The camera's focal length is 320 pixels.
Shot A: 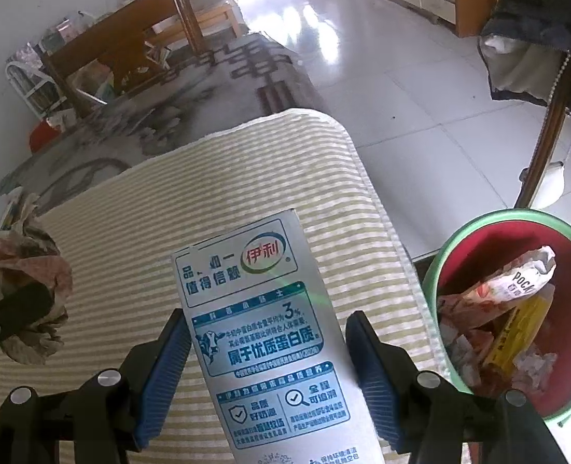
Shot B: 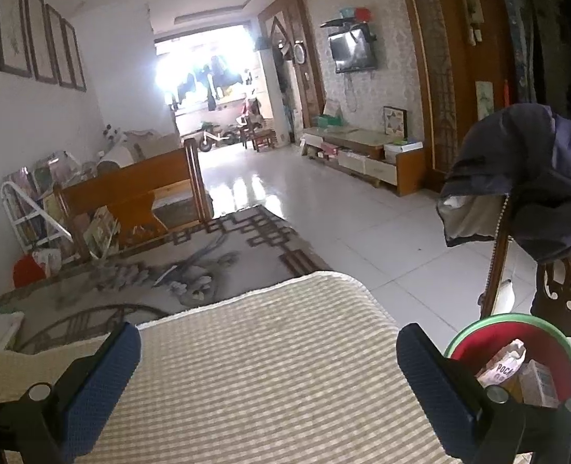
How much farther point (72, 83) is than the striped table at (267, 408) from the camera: 69.3 in.
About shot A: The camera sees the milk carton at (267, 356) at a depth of 3.9 in.
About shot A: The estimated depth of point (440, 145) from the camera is 49.3 in.
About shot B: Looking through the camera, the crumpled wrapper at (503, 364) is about 14.7 in away.
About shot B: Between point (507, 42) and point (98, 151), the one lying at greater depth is point (98, 151).
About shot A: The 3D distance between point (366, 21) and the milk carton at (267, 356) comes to 112.6 in.
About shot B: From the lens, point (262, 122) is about 202.6 in away.
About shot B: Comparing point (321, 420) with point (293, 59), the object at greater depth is point (293, 59).
